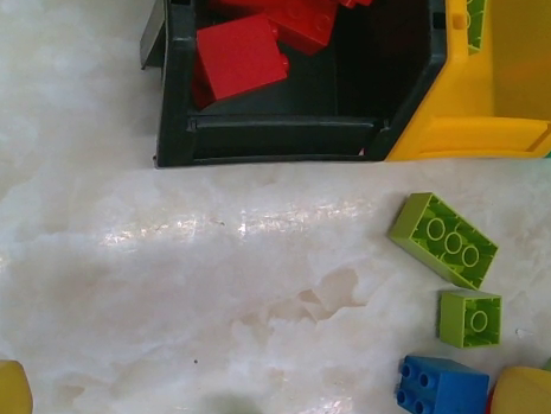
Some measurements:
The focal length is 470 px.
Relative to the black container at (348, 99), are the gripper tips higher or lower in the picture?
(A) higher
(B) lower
(B) lower
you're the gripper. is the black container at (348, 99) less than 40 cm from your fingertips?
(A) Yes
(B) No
(A) Yes
